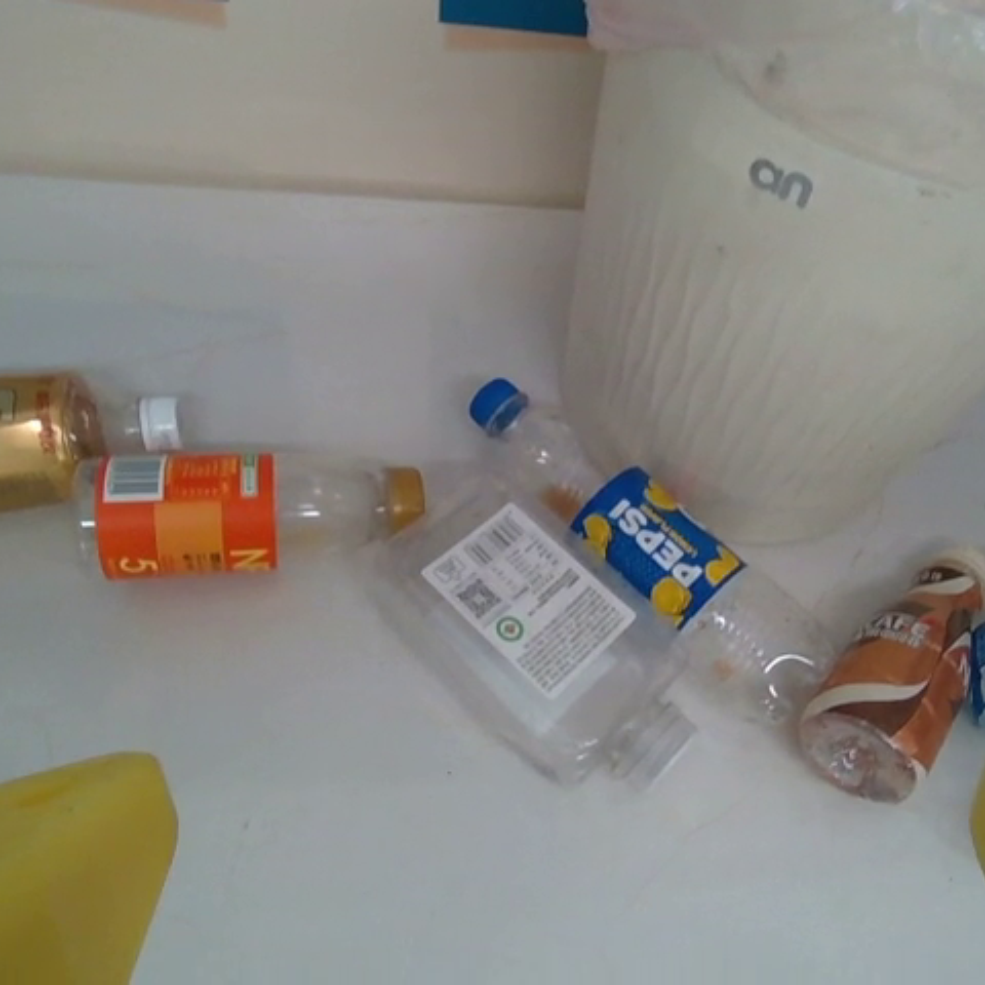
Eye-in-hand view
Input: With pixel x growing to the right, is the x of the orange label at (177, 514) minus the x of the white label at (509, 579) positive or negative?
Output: negative
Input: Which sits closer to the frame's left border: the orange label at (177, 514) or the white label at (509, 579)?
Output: the orange label
